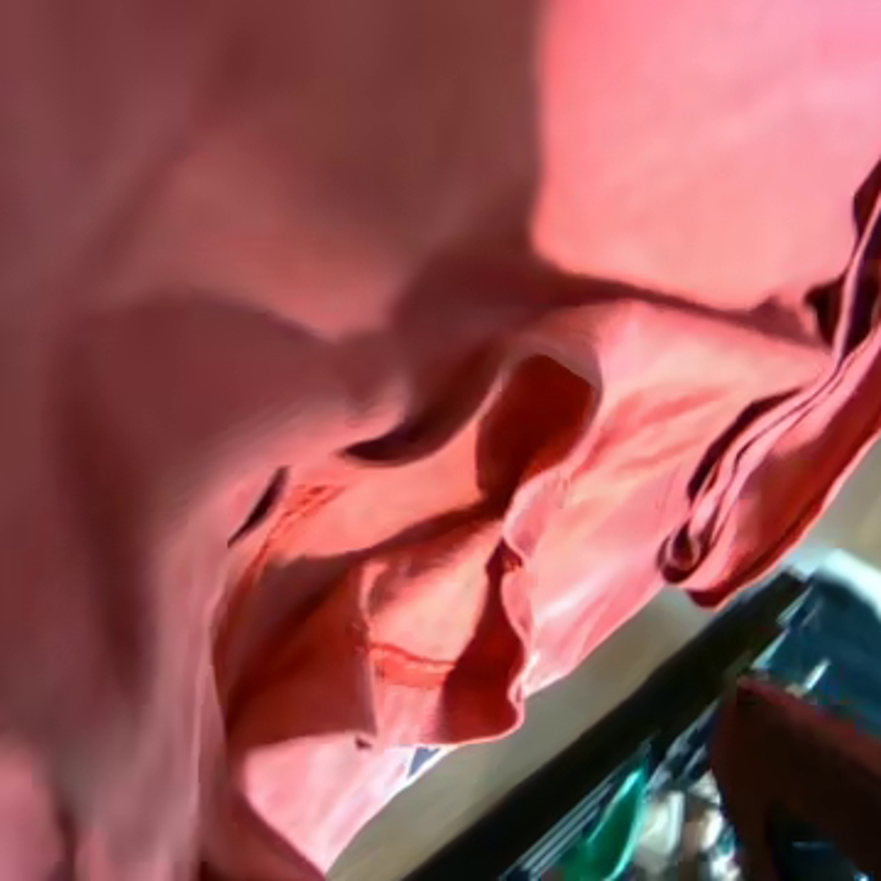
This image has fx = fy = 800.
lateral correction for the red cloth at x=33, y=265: left
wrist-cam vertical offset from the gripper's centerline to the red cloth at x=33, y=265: 58 mm up
